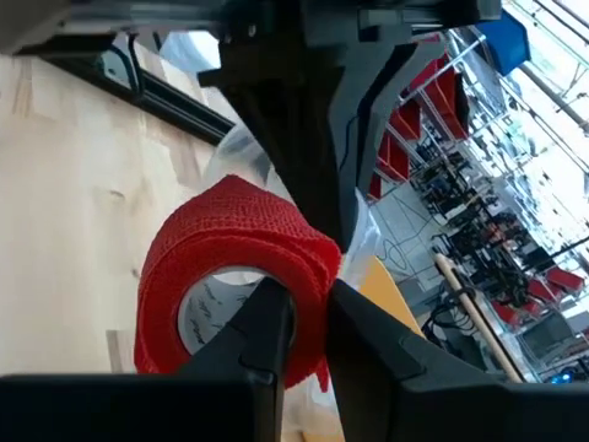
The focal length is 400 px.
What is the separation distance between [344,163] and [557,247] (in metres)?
4.252

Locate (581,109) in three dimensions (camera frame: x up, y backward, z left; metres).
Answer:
(0.976, -3.623, -2.508)

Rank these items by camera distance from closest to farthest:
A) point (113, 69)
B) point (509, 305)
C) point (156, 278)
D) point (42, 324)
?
1. point (156, 278)
2. point (42, 324)
3. point (113, 69)
4. point (509, 305)

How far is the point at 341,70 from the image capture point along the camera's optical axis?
0.110 metres

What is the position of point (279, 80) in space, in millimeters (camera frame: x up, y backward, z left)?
(41, -116, 5)

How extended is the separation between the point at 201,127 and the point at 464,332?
7.778ft

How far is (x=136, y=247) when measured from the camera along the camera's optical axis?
0.387 meters

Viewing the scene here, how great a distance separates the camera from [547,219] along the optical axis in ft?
12.357

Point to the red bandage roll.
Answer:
[231, 276]

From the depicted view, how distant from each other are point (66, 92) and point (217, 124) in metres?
0.272

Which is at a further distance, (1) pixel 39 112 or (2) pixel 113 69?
(2) pixel 113 69

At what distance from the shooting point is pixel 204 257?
91 mm

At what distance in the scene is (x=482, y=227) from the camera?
13.130 feet

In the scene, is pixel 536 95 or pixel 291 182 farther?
pixel 536 95

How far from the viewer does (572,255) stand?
3592 millimetres

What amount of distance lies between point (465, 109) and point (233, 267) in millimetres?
3619

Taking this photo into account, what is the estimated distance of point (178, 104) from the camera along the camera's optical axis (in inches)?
23.96

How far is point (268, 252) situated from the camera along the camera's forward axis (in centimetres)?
9.1
